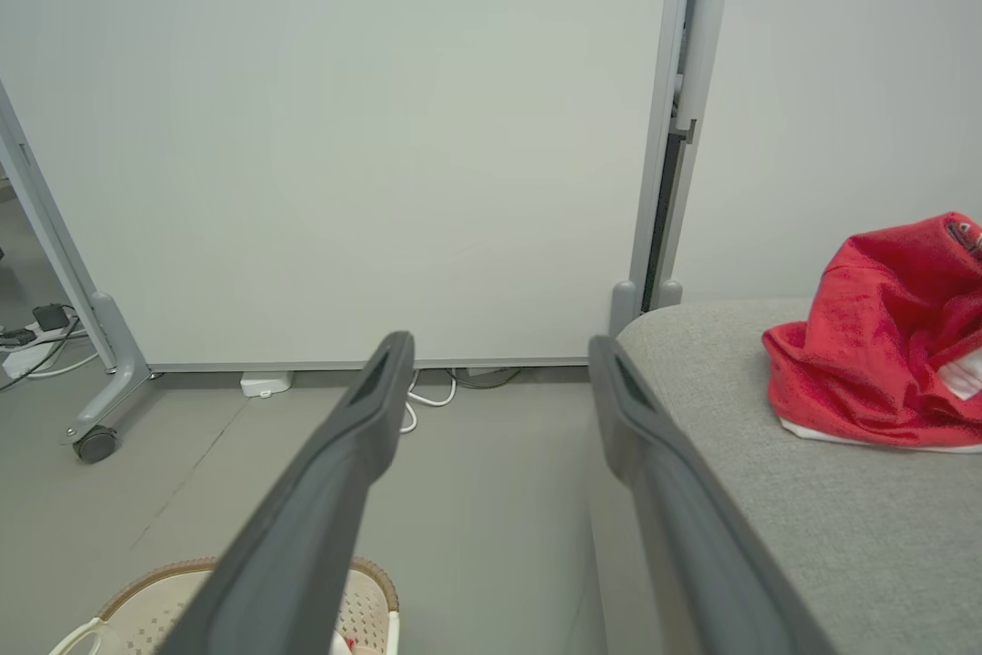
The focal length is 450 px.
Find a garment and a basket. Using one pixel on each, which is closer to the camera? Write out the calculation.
Garment: at (922, 335), depth ≈ 28.9 cm
Basket: at (134, 619), depth ≈ 41.1 cm
Compare the depths: 28.9 < 41.1
Closer: garment
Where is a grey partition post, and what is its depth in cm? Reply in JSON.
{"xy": [732, 610], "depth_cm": 5.2}
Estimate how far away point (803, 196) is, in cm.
67.2
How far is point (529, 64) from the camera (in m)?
0.59
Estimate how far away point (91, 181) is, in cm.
67.0
